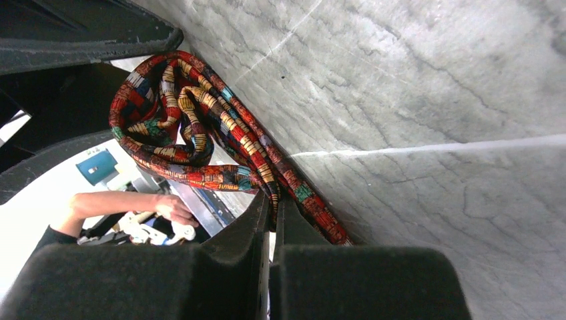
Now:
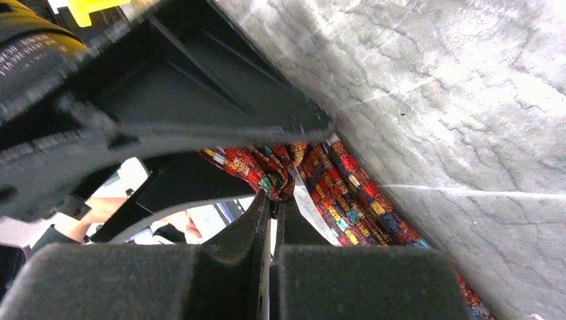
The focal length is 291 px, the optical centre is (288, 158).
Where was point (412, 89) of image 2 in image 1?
[280, 48]
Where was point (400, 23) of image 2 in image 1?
out of view
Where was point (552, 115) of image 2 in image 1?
[391, 58]
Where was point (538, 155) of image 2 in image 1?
[393, 106]
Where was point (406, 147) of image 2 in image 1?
[297, 112]
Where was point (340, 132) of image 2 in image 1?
[247, 103]
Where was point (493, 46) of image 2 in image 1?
out of view
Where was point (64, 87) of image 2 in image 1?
out of view
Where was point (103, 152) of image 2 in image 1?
out of view
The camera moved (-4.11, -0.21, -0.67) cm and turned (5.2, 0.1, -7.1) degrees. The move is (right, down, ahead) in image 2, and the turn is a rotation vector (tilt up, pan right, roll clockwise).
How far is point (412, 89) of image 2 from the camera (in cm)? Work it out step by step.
Same point in image 1: (280, 48)
Lens distortion: small
Corrected for the turn = (280, 48) rotated by (-5.2, -0.1, 7.1) degrees = (291, 77)
Parallax in x = 291 - 412 = -121 px
Pixels from centre = 291 - 288 = 3 px
Depth = (focal length × move right - pixels from centre × move ahead) / parallax = (291 × (-4.11) - 3 × (-0.67)) / (-121) = (-1196.01 - (-2.01)) / (-121) = -1194 / (-121) = 9.9 cm
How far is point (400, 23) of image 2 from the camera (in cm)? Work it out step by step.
Same point in image 1: out of view, so can't triangulate
Estimated depth ≈ 9.2 cm
